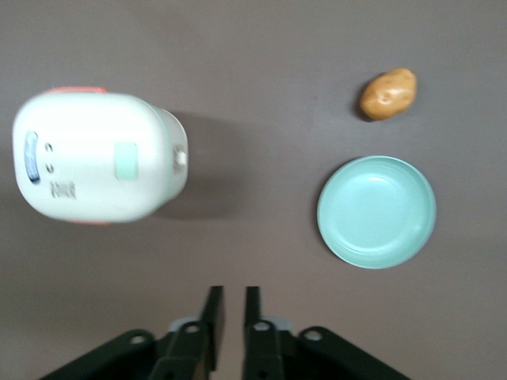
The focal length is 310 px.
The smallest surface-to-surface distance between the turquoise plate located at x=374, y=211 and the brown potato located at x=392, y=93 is 6 cm.
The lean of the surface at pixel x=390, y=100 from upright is 76 degrees.
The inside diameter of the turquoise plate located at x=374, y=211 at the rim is 19 cm.
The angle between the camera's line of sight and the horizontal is 82 degrees.
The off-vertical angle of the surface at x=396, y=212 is 89 degrees.
